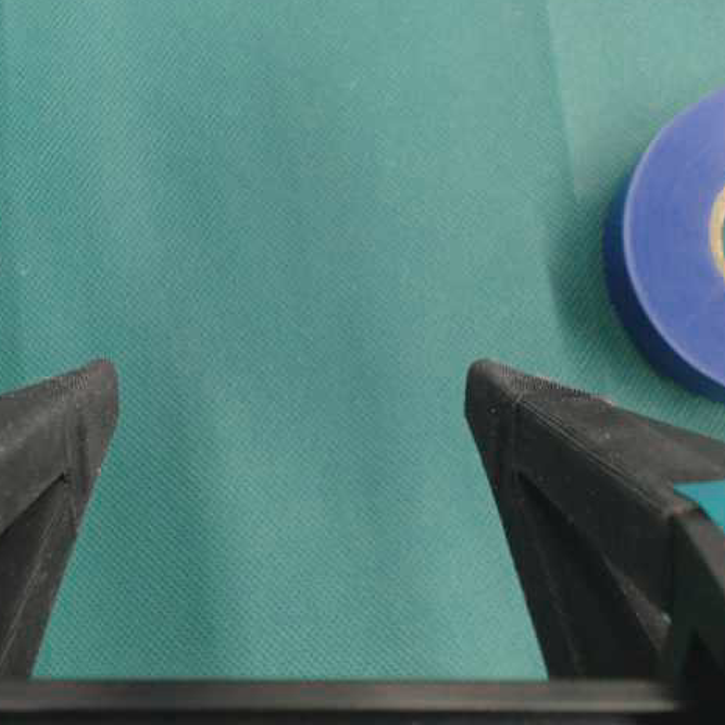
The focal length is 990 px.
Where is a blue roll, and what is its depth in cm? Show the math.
Pixel: (696, 319)
Edge pixels: (688, 109), (688, 386)
Apparent span = 386 - 109 = 277 px
Actual span ≈ 6.3 cm
Distance = focal length · actual span / apparent span = 990 · 6.3 / 277 = 22.5 cm
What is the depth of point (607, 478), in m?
0.106
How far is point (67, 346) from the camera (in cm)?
24.3
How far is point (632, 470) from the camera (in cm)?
10.5
